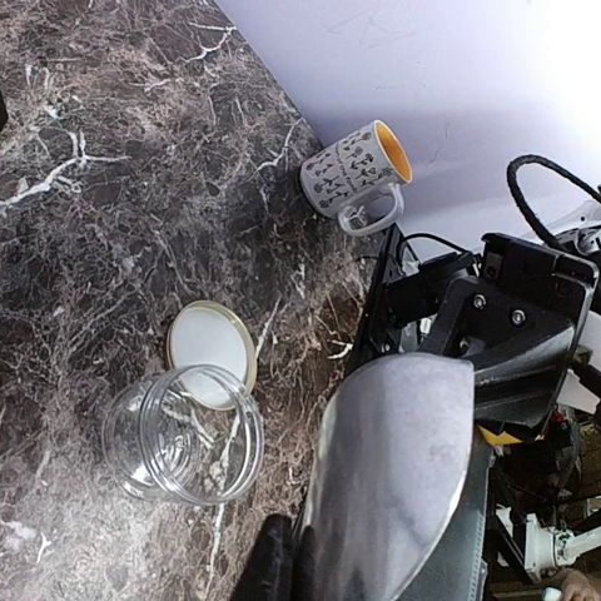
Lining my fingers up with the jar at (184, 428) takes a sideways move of 8.1 cm left.
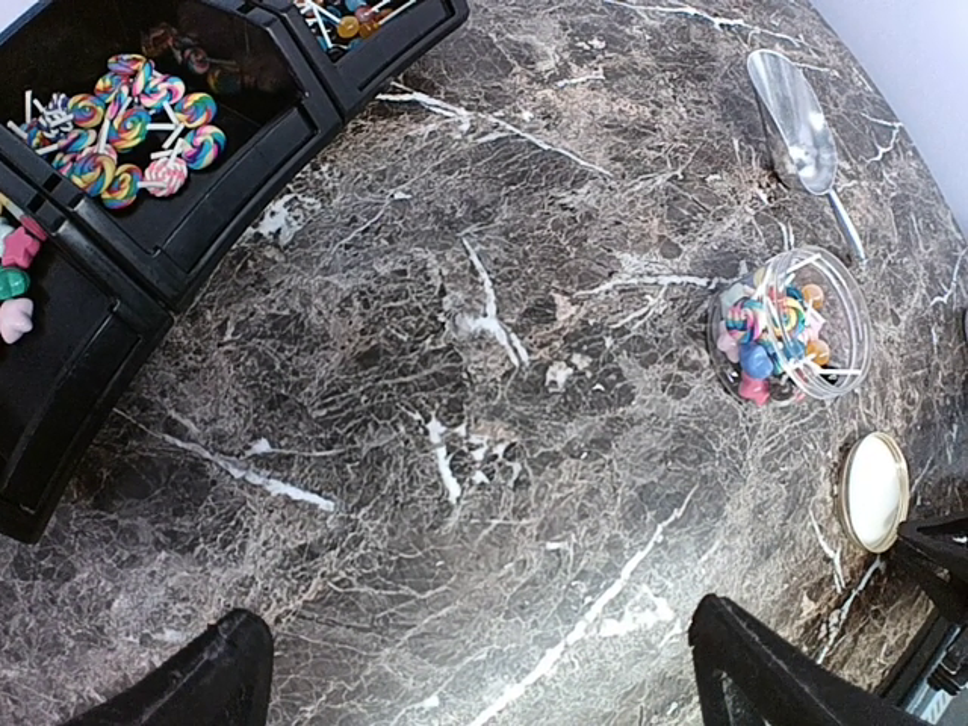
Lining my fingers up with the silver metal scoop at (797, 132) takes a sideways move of 23.5 cm right.
